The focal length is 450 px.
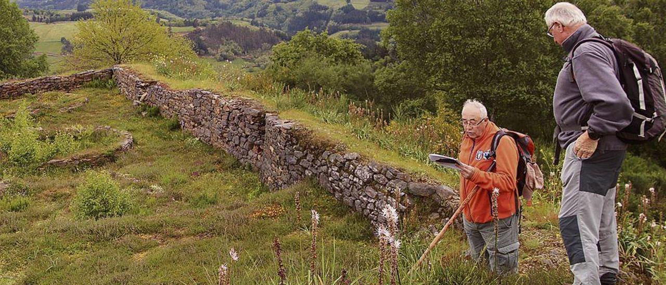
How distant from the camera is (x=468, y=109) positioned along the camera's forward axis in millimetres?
3541

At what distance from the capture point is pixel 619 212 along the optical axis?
211 inches

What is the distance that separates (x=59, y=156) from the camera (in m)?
10.6

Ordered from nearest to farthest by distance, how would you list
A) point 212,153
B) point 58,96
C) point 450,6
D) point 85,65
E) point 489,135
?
point 489,135
point 212,153
point 58,96
point 450,6
point 85,65

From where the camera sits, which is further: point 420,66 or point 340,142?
point 420,66

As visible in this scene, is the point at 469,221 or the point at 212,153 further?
the point at 212,153

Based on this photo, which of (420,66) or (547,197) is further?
(420,66)

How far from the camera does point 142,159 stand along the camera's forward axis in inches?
439

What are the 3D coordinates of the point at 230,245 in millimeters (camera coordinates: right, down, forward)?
(-1299, 1299, 5660)

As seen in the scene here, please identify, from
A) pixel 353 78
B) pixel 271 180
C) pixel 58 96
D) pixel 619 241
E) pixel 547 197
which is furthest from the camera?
pixel 353 78

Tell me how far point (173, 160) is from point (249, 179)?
8.53ft

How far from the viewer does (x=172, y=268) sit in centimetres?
518

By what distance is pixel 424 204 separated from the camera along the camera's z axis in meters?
5.70

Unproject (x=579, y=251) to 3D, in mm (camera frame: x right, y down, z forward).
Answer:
(1652, 731, 3002)

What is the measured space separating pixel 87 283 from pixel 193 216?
2207mm

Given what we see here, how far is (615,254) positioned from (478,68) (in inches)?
644

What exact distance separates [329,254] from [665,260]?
3091 mm

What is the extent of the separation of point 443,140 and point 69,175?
8.21 m

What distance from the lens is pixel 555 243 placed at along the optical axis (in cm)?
480

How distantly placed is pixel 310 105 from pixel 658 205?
27.1 ft

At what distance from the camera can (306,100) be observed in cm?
1014

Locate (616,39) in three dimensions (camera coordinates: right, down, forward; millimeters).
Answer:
(1934, -702, 3057)

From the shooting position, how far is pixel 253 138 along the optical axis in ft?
32.4
